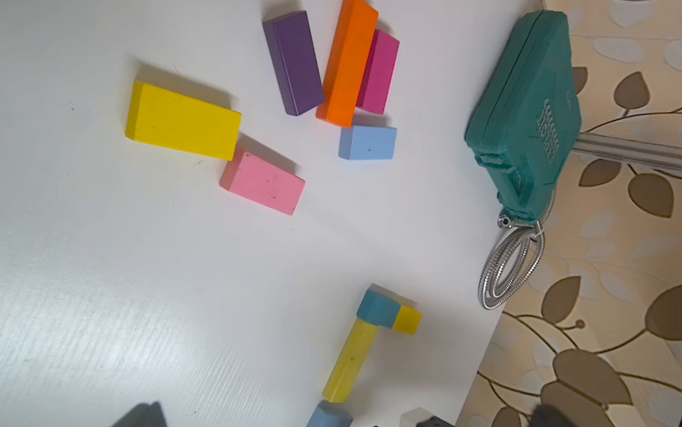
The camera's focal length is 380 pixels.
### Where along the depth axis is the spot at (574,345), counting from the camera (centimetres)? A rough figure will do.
74 centimetres.

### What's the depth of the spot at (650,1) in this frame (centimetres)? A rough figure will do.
48 centimetres.

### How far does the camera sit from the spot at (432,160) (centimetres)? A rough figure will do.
43 centimetres.

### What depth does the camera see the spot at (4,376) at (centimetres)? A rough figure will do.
21 centimetres.

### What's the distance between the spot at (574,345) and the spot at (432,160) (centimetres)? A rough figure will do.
55 centimetres.

